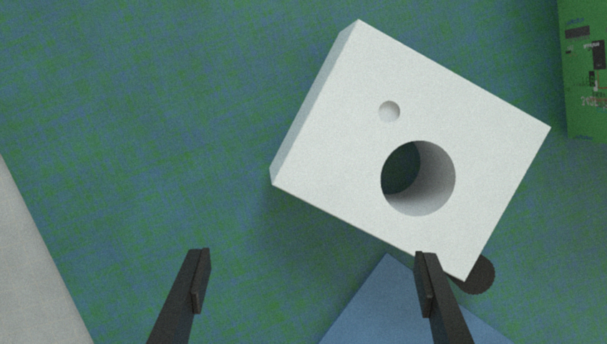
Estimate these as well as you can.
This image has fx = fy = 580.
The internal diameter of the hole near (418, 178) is 3.4 centimeters.
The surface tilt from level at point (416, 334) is 0 deg.
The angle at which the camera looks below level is 81 deg.
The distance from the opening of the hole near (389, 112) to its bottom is 0.3 centimeters.
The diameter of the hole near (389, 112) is 1.0 centimeters.
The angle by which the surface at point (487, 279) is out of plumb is 90 deg.
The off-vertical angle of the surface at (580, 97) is 0 deg.
